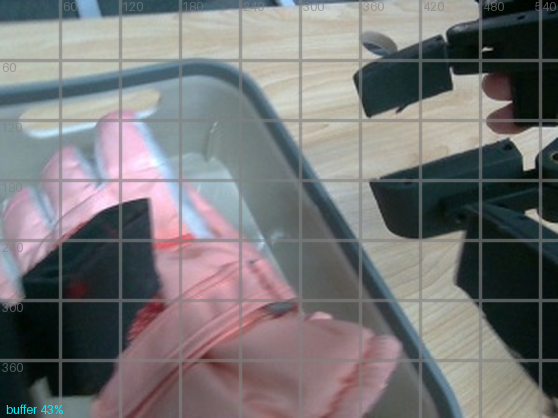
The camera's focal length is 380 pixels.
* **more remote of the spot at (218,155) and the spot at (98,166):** the spot at (218,155)
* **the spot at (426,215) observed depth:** 11 cm
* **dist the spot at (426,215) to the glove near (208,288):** 7 cm
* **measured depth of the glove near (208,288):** 11 cm
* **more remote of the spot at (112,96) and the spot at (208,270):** the spot at (112,96)
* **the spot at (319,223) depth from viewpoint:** 21 cm
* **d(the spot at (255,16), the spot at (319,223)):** 33 cm
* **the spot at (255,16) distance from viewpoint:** 44 cm
